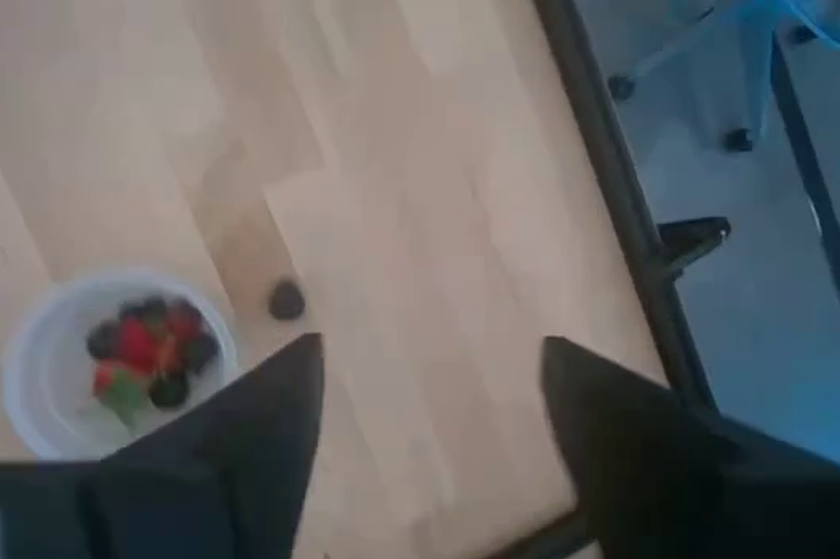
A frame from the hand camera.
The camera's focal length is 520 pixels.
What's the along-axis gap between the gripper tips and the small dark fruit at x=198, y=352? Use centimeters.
18.3cm
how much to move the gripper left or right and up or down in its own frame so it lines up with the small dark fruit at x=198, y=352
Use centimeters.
12.0cm to the left, then 9.1cm down
